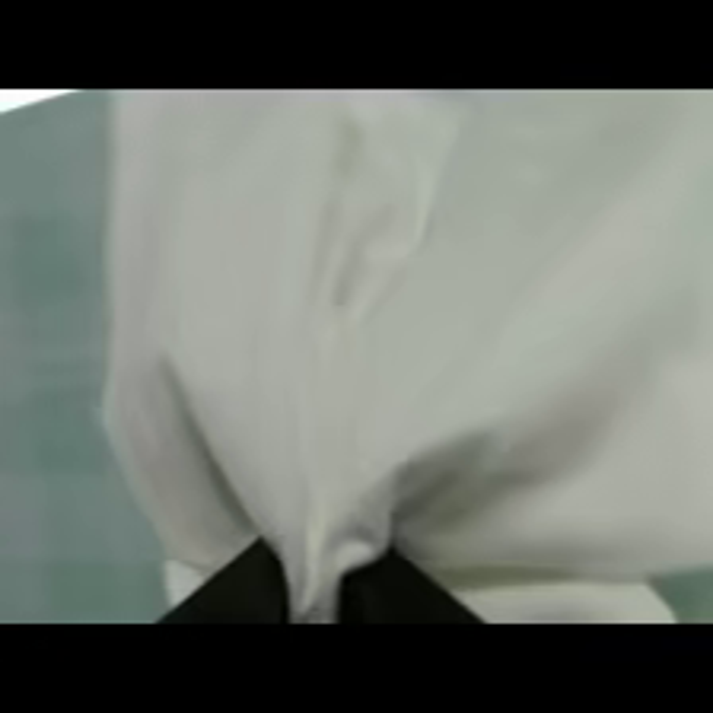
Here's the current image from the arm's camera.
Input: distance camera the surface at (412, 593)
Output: About 0.144 meters from the camera.
